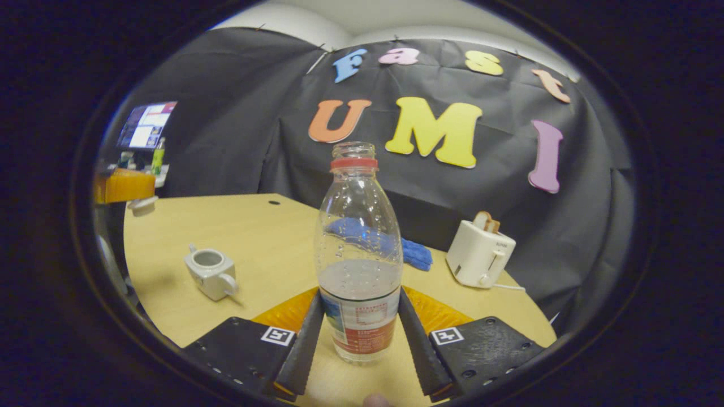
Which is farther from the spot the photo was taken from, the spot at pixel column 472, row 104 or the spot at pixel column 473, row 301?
spot at pixel column 472, row 104

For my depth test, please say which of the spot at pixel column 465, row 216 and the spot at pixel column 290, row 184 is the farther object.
spot at pixel column 290, row 184

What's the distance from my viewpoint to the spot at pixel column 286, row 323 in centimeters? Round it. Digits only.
8

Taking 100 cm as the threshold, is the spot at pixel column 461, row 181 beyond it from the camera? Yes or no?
No.

